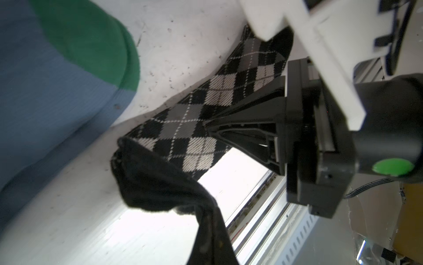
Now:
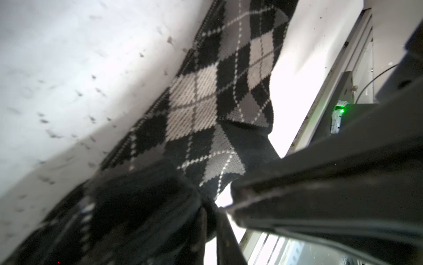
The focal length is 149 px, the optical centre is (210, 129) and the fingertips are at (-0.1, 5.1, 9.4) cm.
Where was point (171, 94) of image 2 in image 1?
[211, 82]
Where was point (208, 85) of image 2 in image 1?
[230, 83]
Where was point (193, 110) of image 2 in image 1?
[220, 93]
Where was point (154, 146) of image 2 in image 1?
[198, 104]
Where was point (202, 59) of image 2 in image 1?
[229, 69]
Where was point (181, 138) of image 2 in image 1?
[211, 105]
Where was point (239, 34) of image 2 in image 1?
[250, 61]
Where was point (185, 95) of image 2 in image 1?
[217, 84]
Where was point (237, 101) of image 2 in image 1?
[245, 96]
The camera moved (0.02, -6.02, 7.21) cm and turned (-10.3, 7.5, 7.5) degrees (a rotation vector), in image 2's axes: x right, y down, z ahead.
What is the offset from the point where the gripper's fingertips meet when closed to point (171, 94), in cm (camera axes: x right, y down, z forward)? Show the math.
In image 1: (211, 82)
Lens distortion: small, but non-square pixels can throw off triangulation
Depth: about 8.1 cm
Right of the camera: about -2.1 cm
Down from the camera: about -1.7 cm
Offset = (right, down, depth) - fingertips = (-2.1, -1.7, 8.1) - (-0.1, 5.1, 9.4) = (-2.0, -6.8, -1.3) cm
Would closing now pinch that exact spot? no
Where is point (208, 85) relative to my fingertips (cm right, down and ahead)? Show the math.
In image 1: (230, 83)
Lens distortion: small, but non-square pixels can throw off triangulation
Depth: about 9.1 cm
Right of the camera: about -0.1 cm
Down from the camera: about -2.5 cm
Offset = (right, down, depth) - fingertips = (-0.1, -2.5, 9.1) - (-0.1, 5.1, 9.4) = (0.0, -7.6, -0.3) cm
Would closing now pinch that exact spot? no
